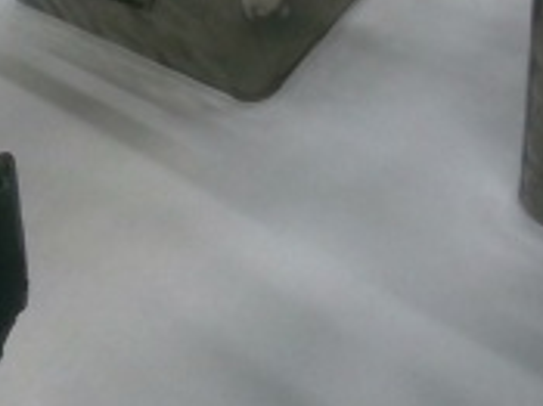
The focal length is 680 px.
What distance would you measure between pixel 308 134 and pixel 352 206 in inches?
1.23

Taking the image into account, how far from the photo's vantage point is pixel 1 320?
0.264 ft

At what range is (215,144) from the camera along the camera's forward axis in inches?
8.65

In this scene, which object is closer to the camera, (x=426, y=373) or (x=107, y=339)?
(x=426, y=373)

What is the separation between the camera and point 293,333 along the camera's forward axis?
0.177m

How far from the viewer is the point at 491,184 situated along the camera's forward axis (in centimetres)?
18.7

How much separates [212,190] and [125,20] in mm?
74

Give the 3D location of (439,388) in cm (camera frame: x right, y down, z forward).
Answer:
(3.9, 4.3, 16.1)

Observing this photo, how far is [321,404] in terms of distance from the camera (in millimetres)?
165

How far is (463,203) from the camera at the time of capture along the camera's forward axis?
18.6cm

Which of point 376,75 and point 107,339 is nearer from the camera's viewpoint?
point 107,339

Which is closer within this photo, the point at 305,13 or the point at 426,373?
the point at 426,373

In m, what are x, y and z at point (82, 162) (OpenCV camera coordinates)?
(-0.064, -0.014, 0.229)

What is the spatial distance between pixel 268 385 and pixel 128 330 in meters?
0.044

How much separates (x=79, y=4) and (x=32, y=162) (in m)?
0.064

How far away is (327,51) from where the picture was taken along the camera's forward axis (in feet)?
0.758

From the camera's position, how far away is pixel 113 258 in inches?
8.01
